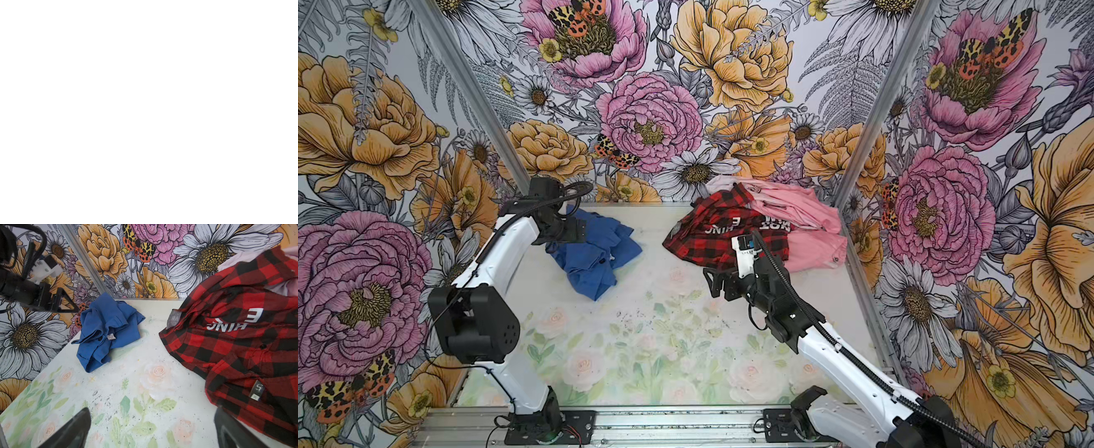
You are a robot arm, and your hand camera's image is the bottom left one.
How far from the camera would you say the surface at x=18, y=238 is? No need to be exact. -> 0.52 meters
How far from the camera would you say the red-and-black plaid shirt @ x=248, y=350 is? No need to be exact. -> 0.30 meters
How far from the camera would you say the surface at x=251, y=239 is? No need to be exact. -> 0.35 meters
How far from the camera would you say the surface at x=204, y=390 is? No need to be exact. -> 0.29 meters
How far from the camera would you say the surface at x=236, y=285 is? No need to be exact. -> 0.27 meters
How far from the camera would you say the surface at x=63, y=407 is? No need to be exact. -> 0.41 meters
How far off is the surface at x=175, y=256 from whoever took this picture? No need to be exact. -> 0.48 meters
